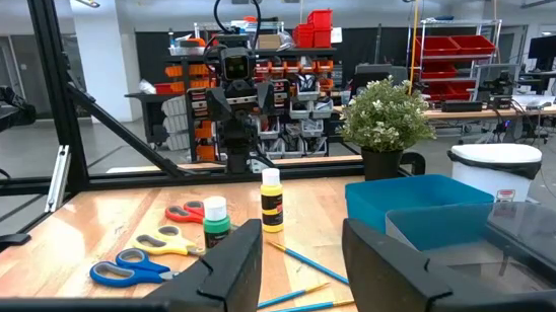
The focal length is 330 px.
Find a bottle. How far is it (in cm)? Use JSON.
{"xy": [271, 189], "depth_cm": 49.6}
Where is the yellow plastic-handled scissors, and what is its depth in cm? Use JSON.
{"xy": [167, 242], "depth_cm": 48.8}
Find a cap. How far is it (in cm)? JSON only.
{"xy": [214, 203], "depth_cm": 39.3}
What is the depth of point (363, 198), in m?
0.543
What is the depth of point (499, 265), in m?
0.415
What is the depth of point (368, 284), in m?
0.084
